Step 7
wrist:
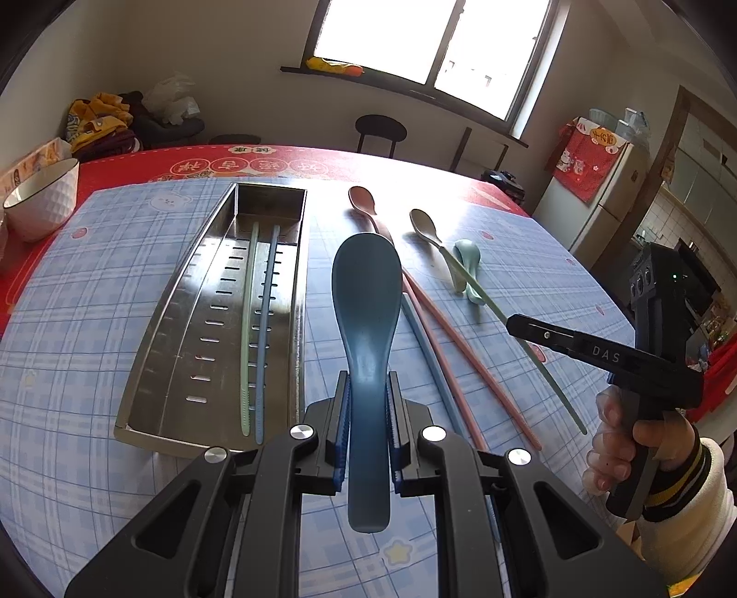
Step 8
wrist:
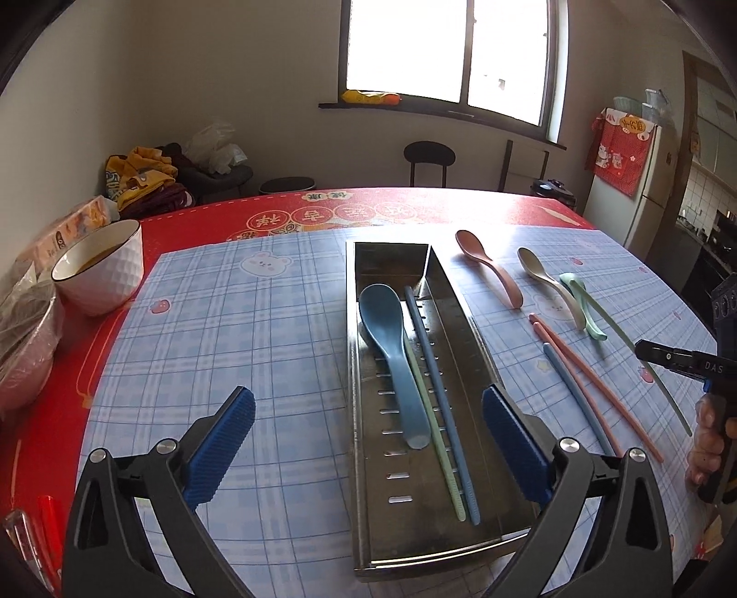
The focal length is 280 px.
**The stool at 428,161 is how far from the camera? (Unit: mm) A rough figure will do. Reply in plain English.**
The distance from the camera to the stool at 428,161 is 1182 mm.

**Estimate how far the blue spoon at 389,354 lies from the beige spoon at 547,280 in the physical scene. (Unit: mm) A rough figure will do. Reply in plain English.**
The 3D distance between the beige spoon at 547,280 and the blue spoon at 389,354 comes to 242 mm.

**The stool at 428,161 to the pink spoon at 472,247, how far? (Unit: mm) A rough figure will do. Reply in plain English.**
The actual distance between the stool at 428,161 and the pink spoon at 472,247 is close to 1028 mm.

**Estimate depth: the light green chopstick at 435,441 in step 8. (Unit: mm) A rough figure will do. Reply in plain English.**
The depth at the light green chopstick at 435,441 in step 8 is 165 mm.

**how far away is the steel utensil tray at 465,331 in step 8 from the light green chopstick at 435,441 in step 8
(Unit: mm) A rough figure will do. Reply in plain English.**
The steel utensil tray at 465,331 in step 8 lies at a distance from the light green chopstick at 435,441 in step 8 of about 86 mm.

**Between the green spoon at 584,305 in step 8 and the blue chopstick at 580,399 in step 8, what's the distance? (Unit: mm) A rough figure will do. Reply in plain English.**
The green spoon at 584,305 in step 8 and the blue chopstick at 580,399 in step 8 are 156 mm apart.

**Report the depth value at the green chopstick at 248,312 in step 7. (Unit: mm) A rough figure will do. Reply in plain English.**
In camera coordinates, the green chopstick at 248,312 in step 7 has a depth of 205 mm.

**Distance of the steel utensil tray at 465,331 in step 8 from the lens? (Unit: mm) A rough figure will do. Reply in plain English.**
The distance from the camera to the steel utensil tray at 465,331 in step 8 comes out to 207 mm.

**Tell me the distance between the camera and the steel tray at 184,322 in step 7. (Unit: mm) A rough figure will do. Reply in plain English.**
The z-distance from the camera to the steel tray at 184,322 in step 7 is 177 mm.

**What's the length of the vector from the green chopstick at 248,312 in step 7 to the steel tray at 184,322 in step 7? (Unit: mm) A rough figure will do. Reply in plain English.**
The 3D distance between the green chopstick at 248,312 in step 7 and the steel tray at 184,322 in step 7 comes to 52 mm.

